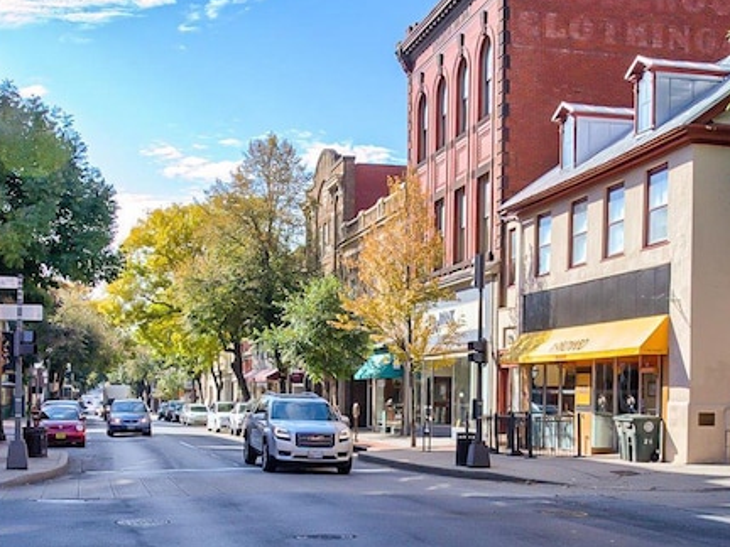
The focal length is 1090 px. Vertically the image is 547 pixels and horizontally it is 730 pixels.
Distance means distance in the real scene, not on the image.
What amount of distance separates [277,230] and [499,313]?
866 inches

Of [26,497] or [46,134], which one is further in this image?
[46,134]

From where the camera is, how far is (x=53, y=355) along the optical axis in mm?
73211

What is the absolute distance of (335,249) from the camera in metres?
54.2

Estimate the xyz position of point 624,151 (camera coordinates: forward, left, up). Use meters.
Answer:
(27.79, -6.49, 3.06)

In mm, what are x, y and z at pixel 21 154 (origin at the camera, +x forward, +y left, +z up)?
(25914, 8198, 2841)

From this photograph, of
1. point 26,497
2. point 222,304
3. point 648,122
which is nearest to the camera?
point 26,497

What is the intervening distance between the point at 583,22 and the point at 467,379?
12454 mm

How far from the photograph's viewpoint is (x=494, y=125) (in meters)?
35.7

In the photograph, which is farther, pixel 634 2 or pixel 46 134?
pixel 634 2

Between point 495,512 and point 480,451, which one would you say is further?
point 480,451

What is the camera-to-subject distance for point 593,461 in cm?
2596

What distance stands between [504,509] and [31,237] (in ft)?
46.3

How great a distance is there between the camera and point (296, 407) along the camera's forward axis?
2456cm

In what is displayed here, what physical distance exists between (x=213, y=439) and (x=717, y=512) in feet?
95.6

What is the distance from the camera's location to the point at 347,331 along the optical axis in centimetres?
4095

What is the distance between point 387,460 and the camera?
2753cm

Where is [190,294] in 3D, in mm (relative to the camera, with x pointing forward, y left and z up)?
(51546, 8285, -1001)

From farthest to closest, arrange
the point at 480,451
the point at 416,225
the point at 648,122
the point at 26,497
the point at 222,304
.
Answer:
the point at 222,304 > the point at 416,225 > the point at 648,122 > the point at 480,451 > the point at 26,497

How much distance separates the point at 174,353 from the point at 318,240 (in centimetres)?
1344

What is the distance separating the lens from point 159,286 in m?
65.2

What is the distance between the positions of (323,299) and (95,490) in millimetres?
23633

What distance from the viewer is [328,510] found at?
1566cm
